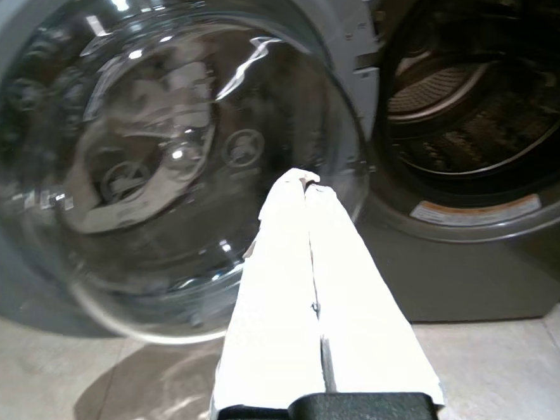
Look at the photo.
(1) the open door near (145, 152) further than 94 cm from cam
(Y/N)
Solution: N
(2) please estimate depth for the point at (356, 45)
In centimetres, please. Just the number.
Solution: 51.6
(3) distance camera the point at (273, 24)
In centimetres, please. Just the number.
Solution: 42.8
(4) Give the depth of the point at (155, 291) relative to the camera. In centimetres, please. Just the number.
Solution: 51.3
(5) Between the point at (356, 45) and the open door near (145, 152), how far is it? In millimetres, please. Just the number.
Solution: 288
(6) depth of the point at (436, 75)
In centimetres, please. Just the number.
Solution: 115.7
